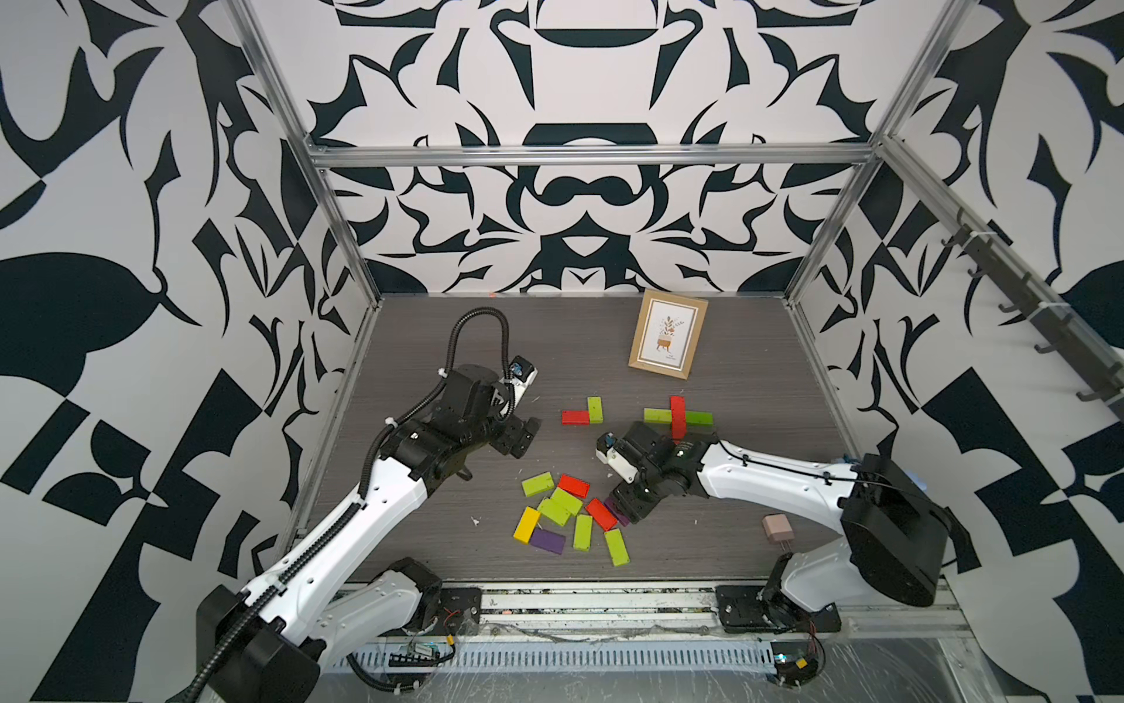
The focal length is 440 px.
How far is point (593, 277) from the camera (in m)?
1.227
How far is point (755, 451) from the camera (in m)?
0.570
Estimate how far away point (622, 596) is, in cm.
78.0
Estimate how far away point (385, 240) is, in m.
1.127
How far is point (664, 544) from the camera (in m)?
0.833
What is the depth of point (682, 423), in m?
0.971
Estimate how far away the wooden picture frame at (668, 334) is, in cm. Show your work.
Endpoints: (659, 373), (676, 296)
True size ≈ 18.8 cm
Apparent size = √((676 - 659)² + (373 - 296)²) = 79 px
Distance from the camera = focal length × true size / apparent size = 440 × 18.8 / 79 = 104.7 cm
